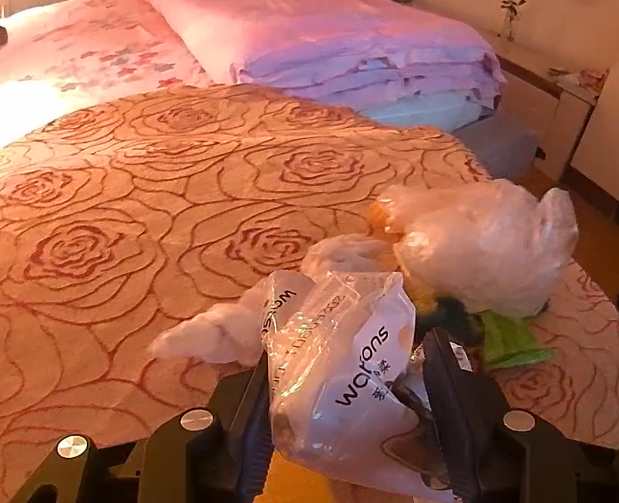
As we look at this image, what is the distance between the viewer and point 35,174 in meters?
0.33

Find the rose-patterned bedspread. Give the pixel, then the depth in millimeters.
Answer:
(81, 263), 263 millimeters

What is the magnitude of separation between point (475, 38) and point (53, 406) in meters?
1.23

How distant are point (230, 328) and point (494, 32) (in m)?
2.35

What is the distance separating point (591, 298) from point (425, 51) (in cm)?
82.6

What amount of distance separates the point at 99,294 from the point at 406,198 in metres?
0.20

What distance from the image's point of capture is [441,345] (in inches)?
3.85

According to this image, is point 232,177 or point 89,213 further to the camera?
point 232,177

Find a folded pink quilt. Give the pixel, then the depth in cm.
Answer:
(319, 30), 82.1 cm

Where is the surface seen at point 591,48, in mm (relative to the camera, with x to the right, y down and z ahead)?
(1324, -975, 1507)

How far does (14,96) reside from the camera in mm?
781

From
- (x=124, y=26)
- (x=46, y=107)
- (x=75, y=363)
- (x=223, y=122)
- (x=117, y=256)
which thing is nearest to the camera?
(x=75, y=363)

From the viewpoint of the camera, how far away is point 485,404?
0.08 metres

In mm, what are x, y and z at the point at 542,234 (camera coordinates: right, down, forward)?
(122, -8, 198)

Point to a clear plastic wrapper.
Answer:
(347, 373)

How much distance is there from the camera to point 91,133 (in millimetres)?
422

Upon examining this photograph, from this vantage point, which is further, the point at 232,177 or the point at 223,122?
the point at 223,122

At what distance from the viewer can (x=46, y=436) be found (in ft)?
0.57

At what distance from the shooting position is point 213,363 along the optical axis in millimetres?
223

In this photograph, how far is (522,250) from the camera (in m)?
0.20
